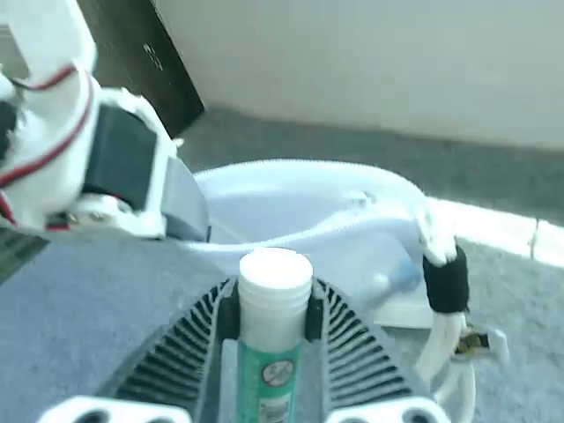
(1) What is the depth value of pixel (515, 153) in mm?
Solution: 422
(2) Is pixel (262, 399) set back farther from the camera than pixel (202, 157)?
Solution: no
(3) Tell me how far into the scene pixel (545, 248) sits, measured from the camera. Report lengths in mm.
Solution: 336
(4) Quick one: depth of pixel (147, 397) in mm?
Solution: 79
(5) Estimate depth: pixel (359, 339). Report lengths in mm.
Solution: 98
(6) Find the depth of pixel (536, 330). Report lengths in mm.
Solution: 292
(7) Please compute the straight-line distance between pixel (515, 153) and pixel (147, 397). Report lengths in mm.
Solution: 444
